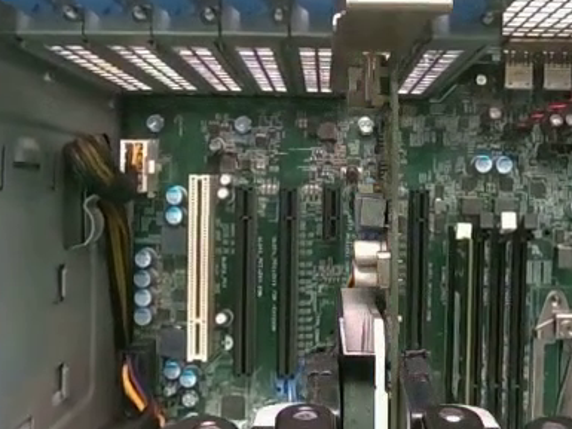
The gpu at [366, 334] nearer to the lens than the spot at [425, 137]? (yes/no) Yes
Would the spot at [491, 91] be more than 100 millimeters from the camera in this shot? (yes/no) Yes
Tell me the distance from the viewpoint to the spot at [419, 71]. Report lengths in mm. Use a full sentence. Measured from the camera, the spot at [419, 71] is 217 millimeters away.
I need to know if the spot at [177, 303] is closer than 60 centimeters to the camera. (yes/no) Yes
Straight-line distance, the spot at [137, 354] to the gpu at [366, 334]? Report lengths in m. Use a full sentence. The direct distance between the spot at [137, 354] and the gpu at [366, 334] works out to 0.153 meters.
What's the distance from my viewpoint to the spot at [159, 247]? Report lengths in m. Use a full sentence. From the viewpoint of this photo, the spot at [159, 247] is 0.285 meters away.
